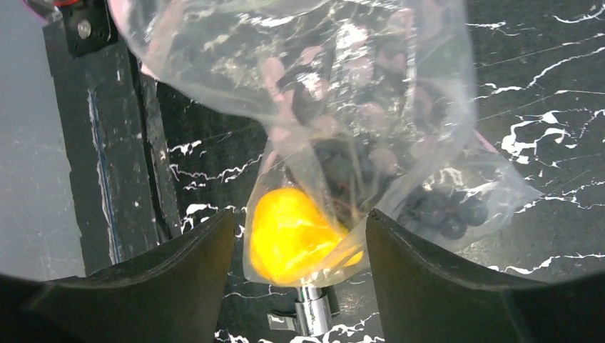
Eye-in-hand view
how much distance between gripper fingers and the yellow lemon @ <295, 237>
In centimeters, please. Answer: approximately 7.9 cm
